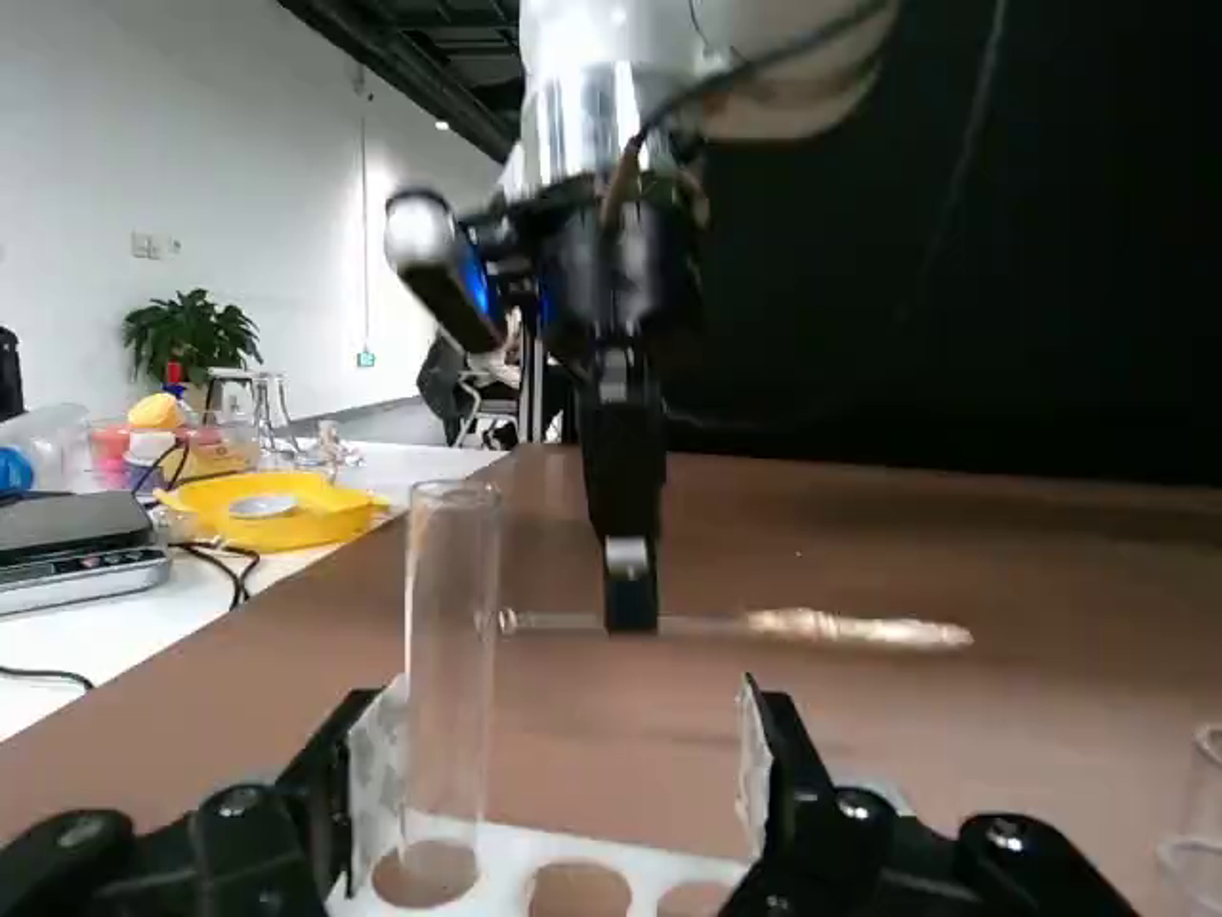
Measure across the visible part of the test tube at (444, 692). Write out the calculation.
Physical size ≈ 2.0 cm
Endpoints: (410, 692), (492, 694)
Apparent size = sqrt((492 - 410)^2 + (694 - 692)^2) = 82 px
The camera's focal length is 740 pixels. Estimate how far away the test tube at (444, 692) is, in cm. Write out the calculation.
Distance = focal length * physical size / apparent size = 740 * 2.0 / 82 = 18.0 cm
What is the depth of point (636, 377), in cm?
31.3
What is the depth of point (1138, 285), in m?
1.115
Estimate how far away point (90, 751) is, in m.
0.353
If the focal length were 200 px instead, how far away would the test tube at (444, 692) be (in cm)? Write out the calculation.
Distance = focal length * physical size / apparent size = 200 * 2.0 / 82 = 4.9 cm
